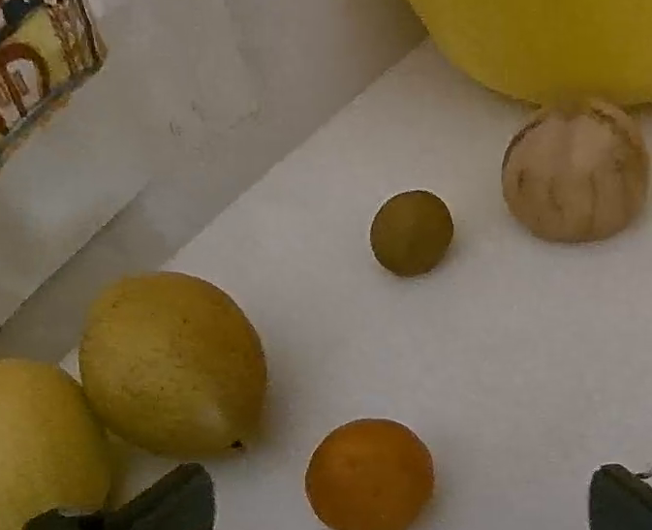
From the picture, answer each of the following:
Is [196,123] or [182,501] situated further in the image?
[196,123]

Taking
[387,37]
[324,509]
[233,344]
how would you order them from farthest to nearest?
[387,37]
[233,344]
[324,509]

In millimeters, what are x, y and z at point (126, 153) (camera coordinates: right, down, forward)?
(-79, -44, 277)

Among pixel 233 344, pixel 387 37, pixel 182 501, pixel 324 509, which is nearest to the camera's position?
pixel 182 501

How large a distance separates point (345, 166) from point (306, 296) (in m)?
0.075

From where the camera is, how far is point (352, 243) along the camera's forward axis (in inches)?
10.82

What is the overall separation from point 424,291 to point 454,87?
128mm

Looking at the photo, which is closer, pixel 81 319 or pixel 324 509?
pixel 324 509

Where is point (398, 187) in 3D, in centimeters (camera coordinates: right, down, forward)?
(2.9, -3.1, 28.9)

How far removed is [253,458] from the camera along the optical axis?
21.8 centimetres

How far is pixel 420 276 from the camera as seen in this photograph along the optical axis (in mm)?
250

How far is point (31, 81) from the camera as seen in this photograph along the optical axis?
236 mm

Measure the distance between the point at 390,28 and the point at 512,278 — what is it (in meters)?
0.177

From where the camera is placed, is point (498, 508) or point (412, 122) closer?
point (498, 508)

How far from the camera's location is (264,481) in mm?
211

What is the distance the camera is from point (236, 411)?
0.201m

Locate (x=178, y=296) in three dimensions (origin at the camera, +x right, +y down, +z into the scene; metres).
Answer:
(-0.043, 0.009, 0.208)

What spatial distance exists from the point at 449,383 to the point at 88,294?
0.153 m

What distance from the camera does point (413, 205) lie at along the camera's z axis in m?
0.243

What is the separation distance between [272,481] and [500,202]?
13.0 cm

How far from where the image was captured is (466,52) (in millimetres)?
275

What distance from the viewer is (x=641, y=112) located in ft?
0.892

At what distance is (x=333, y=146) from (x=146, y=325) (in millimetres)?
152
